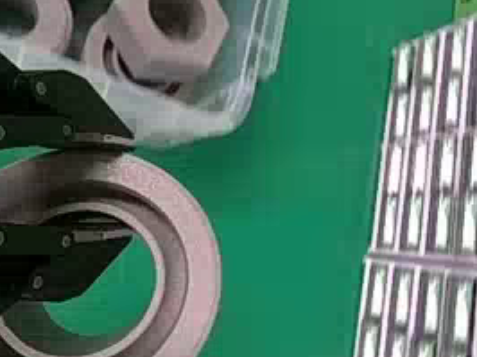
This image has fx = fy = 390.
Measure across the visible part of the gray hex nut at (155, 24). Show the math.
True size: about 10.0 cm
Edge pixels: (106, 24), (228, 24)
Size in pixels = 228 - 106 = 122 px
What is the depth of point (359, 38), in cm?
59.0
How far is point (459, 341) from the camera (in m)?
0.415
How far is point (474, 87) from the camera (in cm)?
49.0
